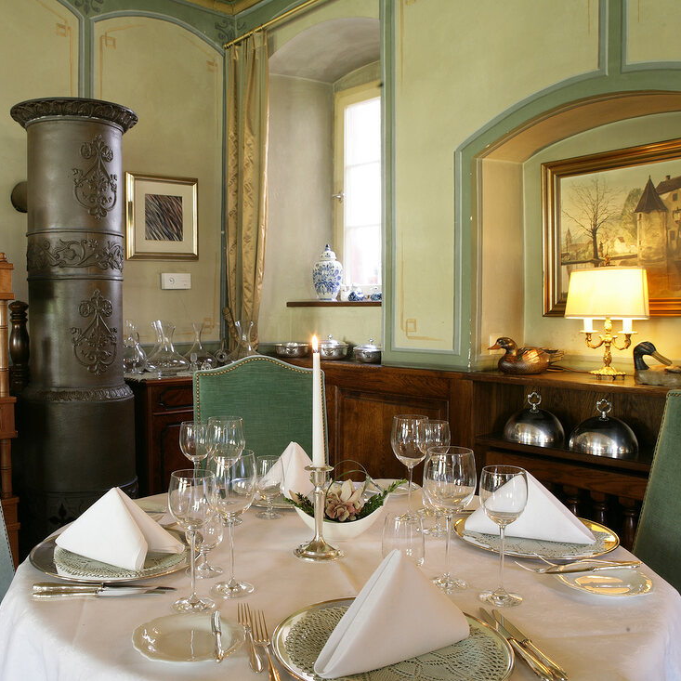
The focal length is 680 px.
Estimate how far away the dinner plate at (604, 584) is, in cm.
113.6
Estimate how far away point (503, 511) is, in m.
1.119
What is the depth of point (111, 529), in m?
1.247
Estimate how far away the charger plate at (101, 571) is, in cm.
120.3
